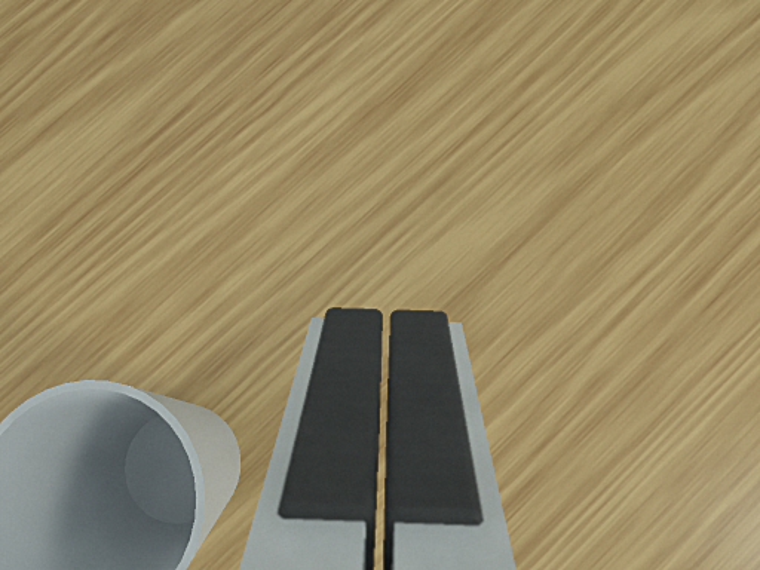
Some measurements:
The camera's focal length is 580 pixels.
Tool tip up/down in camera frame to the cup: down
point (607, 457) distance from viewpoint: 27.6 centimeters
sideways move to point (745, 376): right: 17.2 centimeters
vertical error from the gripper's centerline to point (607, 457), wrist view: down: 13.8 centimeters
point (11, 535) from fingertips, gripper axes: left: 13.7 centimeters; down: 11.9 centimeters; forward: 7.5 centimeters
